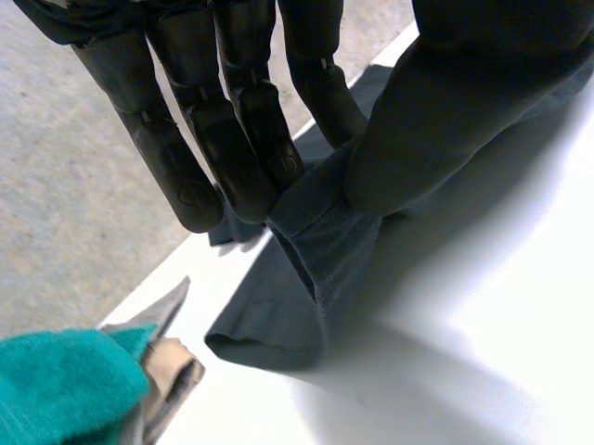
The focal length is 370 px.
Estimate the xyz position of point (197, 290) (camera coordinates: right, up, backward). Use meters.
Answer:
(-0.118, -0.076, -0.427)

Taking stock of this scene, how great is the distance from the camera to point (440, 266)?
0.729 ft

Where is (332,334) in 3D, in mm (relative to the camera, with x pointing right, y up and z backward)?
(23, -71, -236)

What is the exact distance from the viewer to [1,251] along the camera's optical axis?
526 millimetres

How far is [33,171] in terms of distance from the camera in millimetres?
534

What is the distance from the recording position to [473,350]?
173mm

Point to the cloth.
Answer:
(316, 233)

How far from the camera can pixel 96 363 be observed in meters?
0.26

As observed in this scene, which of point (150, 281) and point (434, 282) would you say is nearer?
point (434, 282)

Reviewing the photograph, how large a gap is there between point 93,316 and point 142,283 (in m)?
0.09

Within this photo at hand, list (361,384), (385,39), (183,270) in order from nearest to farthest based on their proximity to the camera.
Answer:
1. (361,384)
2. (183,270)
3. (385,39)

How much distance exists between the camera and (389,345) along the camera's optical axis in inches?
8.03

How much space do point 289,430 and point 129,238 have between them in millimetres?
500

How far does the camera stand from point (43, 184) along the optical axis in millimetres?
542

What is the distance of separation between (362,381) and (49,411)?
0.19m

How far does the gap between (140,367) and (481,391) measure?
22.9 cm

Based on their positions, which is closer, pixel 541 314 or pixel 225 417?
pixel 541 314

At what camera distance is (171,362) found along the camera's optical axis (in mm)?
285
